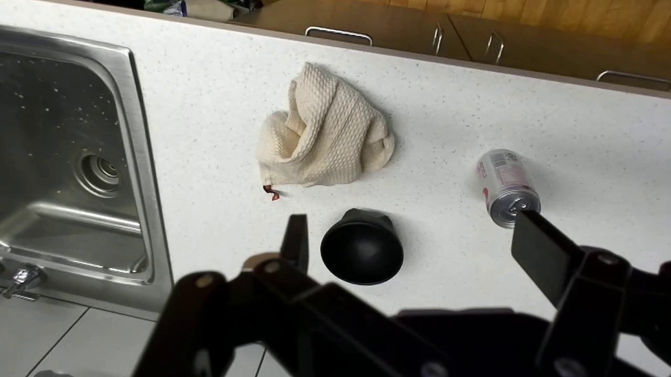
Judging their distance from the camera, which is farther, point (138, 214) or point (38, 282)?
point (38, 282)

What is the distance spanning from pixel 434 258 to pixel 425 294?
8.3cm

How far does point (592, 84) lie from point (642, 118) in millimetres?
72

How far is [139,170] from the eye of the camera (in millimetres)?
620

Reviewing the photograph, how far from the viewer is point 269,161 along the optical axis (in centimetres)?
47.5

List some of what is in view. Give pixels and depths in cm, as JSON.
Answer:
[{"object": "can", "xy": [505, 181], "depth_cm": 44.2}, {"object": "bowl", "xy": [362, 253], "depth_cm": 59.4}]

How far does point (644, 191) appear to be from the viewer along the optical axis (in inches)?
19.68

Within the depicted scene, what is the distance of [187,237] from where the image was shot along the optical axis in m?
0.683

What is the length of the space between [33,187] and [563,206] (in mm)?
922

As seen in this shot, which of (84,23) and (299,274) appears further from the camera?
(84,23)

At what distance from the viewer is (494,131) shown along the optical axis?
1.618ft

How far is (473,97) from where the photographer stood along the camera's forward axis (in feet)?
1.560

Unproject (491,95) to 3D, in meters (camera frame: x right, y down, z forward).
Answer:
(0.187, -0.115, 0.470)

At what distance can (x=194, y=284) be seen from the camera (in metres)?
0.106

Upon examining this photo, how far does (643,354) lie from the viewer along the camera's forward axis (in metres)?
0.670

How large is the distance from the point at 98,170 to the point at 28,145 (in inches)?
5.25

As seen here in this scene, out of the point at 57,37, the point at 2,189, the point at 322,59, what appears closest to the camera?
the point at 322,59

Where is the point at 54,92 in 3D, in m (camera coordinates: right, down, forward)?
(-0.450, -0.154, 0.611)
